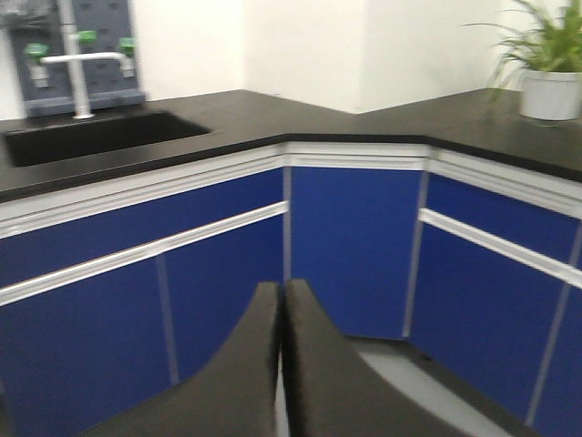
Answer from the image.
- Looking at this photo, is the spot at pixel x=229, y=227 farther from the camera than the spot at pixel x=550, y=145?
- yes
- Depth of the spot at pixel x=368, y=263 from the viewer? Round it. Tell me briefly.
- Maybe 1.3 m.
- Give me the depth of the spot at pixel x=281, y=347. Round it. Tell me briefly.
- 0.1 m or so.
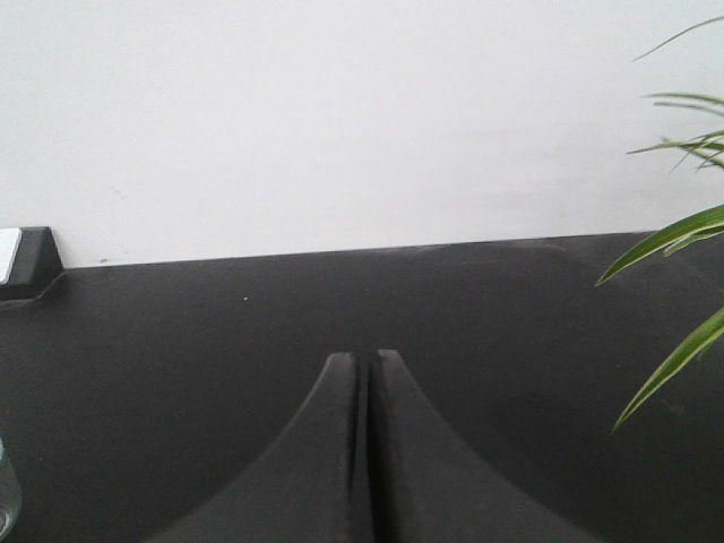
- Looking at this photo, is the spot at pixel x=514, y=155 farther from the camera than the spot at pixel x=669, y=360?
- yes
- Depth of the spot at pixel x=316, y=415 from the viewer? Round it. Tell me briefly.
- Maybe 0.1 m.
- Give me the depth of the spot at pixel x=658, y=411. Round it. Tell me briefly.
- 0.5 m or so.
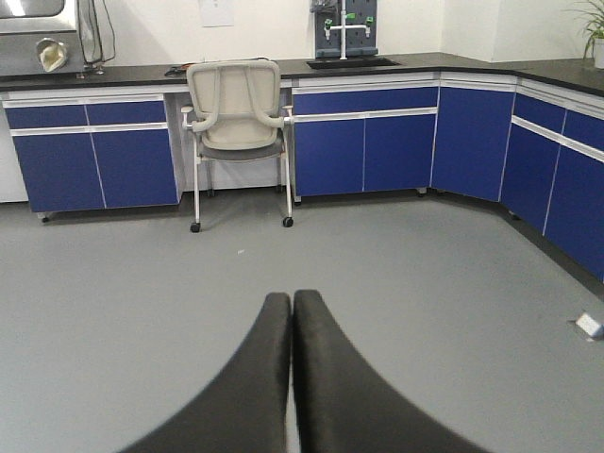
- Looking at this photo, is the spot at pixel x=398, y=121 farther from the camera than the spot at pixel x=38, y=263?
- yes
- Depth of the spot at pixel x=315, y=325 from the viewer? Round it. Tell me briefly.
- Maybe 0.1 m.
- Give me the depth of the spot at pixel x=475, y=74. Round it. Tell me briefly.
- 2.3 m or so.
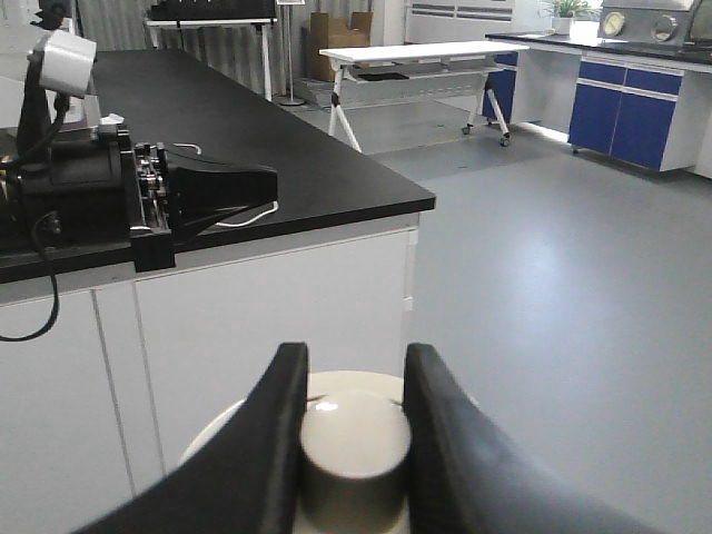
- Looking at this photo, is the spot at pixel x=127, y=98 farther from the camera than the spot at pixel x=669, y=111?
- no
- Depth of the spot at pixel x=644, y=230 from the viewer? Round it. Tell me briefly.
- Maybe 2.7 m.
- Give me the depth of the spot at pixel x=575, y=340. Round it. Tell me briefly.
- 1.9 m or so.
